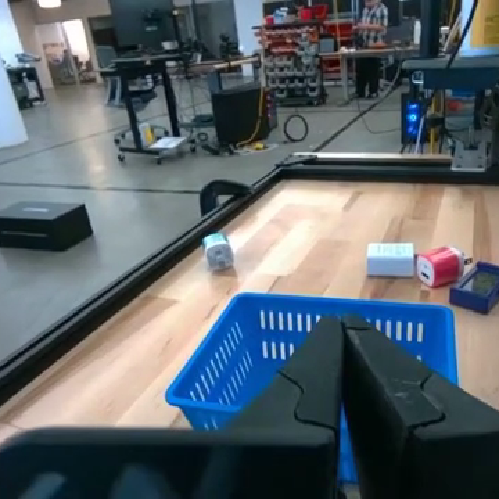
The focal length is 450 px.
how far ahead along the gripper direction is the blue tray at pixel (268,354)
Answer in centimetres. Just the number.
19.6
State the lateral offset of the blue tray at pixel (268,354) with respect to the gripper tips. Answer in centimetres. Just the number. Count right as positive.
-3.4
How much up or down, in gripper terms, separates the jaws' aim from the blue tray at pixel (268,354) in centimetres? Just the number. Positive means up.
-13.1
